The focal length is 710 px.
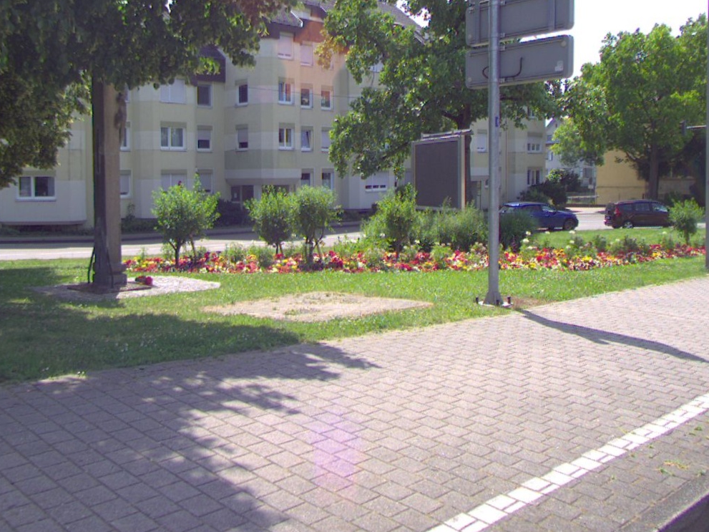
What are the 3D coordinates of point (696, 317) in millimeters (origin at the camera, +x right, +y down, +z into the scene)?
(3908, 545, 8829)

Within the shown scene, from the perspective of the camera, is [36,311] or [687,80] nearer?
[36,311]

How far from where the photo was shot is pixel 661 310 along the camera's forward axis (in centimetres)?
935

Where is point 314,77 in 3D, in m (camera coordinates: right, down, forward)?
(-2.68, -12.02, 46.36)

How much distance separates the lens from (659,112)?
50833 millimetres

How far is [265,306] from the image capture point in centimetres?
862

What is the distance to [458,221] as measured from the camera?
17516 millimetres

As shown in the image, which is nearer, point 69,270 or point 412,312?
point 412,312

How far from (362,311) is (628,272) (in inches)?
292

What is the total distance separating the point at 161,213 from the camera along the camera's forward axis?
1441 cm

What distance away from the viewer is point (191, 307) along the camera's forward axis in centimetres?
832

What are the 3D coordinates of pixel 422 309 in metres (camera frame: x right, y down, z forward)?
(0.72, 0.45, 8.03)

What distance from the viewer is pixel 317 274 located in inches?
487

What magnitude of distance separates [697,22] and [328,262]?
48.4 m

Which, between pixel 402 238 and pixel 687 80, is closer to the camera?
pixel 402 238

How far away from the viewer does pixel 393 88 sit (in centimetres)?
2563

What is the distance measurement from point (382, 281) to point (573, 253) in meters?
6.64

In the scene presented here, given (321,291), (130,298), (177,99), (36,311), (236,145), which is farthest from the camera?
(236,145)

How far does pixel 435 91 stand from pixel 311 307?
16.2m

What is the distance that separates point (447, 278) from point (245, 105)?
111 feet

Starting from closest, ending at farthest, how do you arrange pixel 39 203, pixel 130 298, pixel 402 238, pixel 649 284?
pixel 130 298 → pixel 649 284 → pixel 402 238 → pixel 39 203

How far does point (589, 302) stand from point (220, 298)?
4.71 metres

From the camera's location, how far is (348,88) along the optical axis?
157 feet
